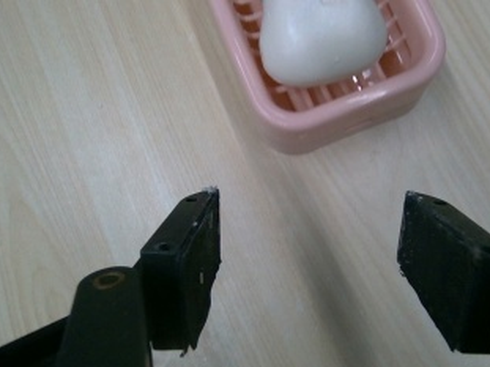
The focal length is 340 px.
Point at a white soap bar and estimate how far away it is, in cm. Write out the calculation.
Location: (322, 43)
Endpoints: (260, 43), (385, 43)
Size in the image = 385 - 260 = 125 px
Actual size ≈ 4.8 cm
Distance from the camera = focal length × actual size / size in the image = 340 × 4.8 / 125 = 13.1 cm
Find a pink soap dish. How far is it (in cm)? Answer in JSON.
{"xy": [308, 117], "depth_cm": 13.5}
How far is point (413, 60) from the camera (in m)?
0.15
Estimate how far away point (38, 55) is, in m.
0.18
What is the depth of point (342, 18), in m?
0.12
